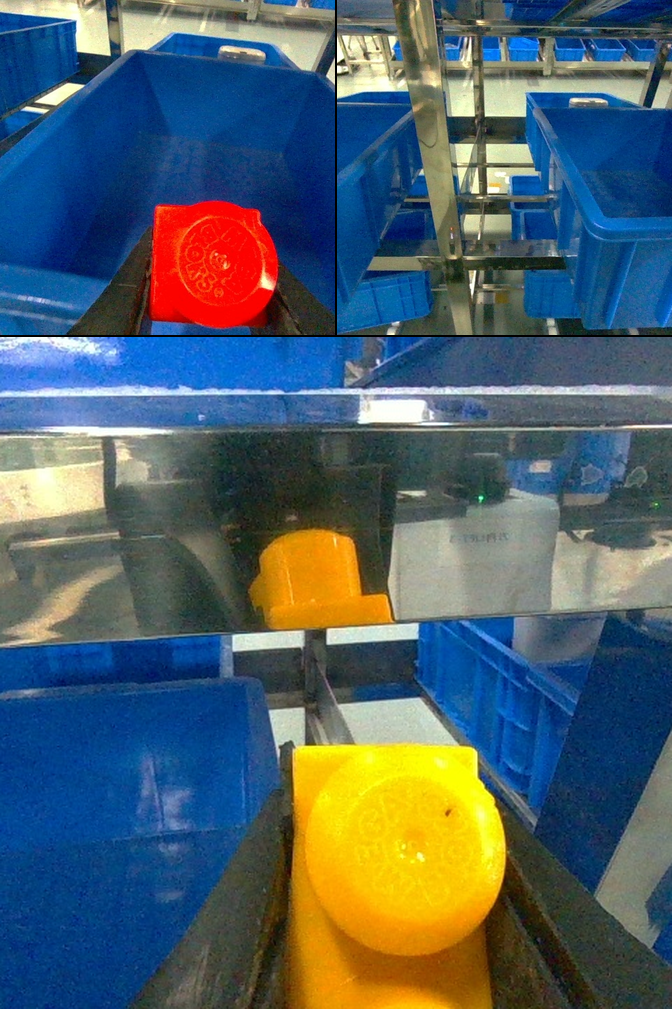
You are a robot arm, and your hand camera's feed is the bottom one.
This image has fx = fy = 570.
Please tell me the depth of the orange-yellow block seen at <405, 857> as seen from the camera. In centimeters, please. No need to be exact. Roughly 7 centimeters.
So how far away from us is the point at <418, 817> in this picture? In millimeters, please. Maybe 71 millimeters.
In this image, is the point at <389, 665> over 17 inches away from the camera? Yep
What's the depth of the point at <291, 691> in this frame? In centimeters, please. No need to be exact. It's 103 centimeters away.
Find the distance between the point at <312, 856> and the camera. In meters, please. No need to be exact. Roughly 0.07 meters.
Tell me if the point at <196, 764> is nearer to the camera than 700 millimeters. Yep
